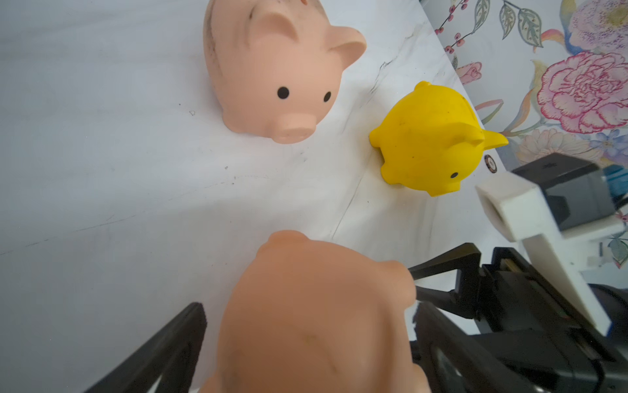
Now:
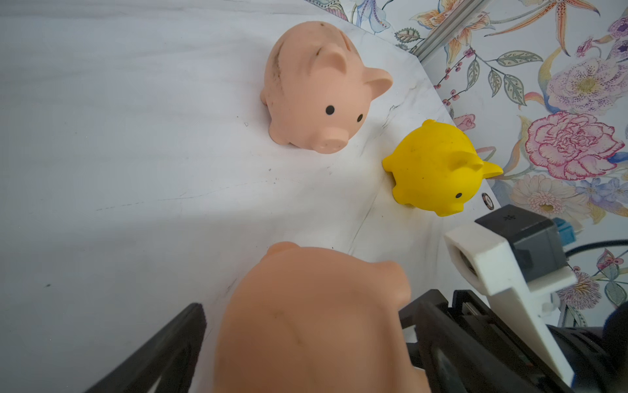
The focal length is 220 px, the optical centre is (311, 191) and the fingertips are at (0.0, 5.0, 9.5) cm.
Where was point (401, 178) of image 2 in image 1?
[390, 156]
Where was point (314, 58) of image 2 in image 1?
[248, 23]
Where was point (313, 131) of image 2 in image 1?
[268, 119]
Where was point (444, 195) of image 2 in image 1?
[438, 175]
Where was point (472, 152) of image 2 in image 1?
[472, 123]
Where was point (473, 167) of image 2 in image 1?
[472, 142]
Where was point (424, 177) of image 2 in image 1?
[414, 156]
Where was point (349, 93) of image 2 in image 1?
[307, 66]
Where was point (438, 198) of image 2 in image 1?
[431, 179]
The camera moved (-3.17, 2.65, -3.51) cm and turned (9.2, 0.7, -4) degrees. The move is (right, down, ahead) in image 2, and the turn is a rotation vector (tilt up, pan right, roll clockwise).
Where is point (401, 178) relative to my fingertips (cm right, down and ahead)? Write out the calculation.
Same point in image 1: (390, 156)
Lens distortion: small, but non-square pixels can throw off triangulation
Estimated depth ~ 30.1 cm
Right of the camera = (x - centre x) * depth / focal length = (401 - 311) * 30.1 / 220 = 12.3 cm
Down from the camera = (y - centre y) * depth / focal length = (178 - 191) * 30.1 / 220 = -1.8 cm
From the fingertips = (right, down, depth) - fingertips = (12.3, -1.8, 30.1) - (0.0, 5.0, 9.5) = (12.3, -6.8, 20.6) cm
Between the fingers? no
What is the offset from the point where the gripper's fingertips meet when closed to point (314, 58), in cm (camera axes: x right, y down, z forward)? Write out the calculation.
Same point in image 1: (248, 23)
Lens distortion: small
Without the rotation = (248, 23) rotated by (-9.2, -0.7, 4) degrees = (261, 69)
Parallax in x = 261 - 314 = -53 px
Pixels from centre = 261 - 311 = -50 px
Depth = (focal length * move right - pixels from centre * move ahead) / parallax = (220 * (-3.17) - (-50) * (-3.51)) / (-53) = (-697.4 - 175.5) / (-53) = -872.9 / (-53) = 16.5 cm
Right of the camera ~ 0.2 cm
Down from the camera ~ -9.3 cm
From the fingertips = (right, down, depth) - fingertips = (0.2, -9.3, 16.5) - (0.0, 5.0, 9.5) = (0.2, -14.3, 7.0) cm
Between the fingers? no
